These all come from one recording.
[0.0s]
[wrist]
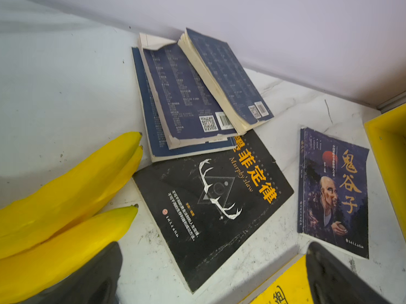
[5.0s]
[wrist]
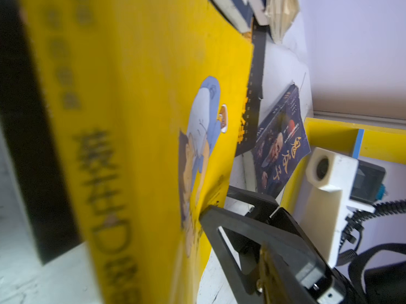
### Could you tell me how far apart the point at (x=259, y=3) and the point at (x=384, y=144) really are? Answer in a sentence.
The estimated distance from the point at (x=384, y=144) to the point at (x=259, y=3) is 57.2 cm.

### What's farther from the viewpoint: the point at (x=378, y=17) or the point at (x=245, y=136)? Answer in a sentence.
Ranking the point at (x=378, y=17) and the point at (x=245, y=136) by depth, the farther comes out as the point at (x=378, y=17).

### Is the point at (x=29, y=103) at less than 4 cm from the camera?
No.

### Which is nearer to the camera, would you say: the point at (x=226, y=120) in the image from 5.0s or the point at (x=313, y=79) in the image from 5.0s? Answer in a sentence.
Comparing the point at (x=226, y=120) in the image from 5.0s and the point at (x=313, y=79) in the image from 5.0s, the smaller distance from the camera belongs to the point at (x=226, y=120) in the image from 5.0s.

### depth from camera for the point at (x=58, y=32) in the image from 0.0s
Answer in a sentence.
The distance from the camera to the point at (x=58, y=32) in the image from 0.0s is 28.3 cm.

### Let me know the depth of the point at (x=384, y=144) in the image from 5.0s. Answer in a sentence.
Seen from the camera, the point at (x=384, y=144) in the image from 5.0s lies at a depth of 47.4 cm.

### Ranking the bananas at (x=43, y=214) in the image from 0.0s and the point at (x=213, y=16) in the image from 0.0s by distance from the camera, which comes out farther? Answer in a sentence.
Of the bananas at (x=43, y=214) in the image from 0.0s and the point at (x=213, y=16) in the image from 0.0s, the camera is farther from the point at (x=213, y=16) in the image from 0.0s.

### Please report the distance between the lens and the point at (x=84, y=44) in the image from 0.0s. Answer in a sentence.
From the lens, the point at (x=84, y=44) in the image from 0.0s is about 29.0 cm away.

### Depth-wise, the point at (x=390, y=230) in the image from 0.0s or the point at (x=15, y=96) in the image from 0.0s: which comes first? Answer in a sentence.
Depth-wise, of the point at (x=390, y=230) in the image from 0.0s and the point at (x=15, y=96) in the image from 0.0s, the nearer is the point at (x=15, y=96) in the image from 0.0s.

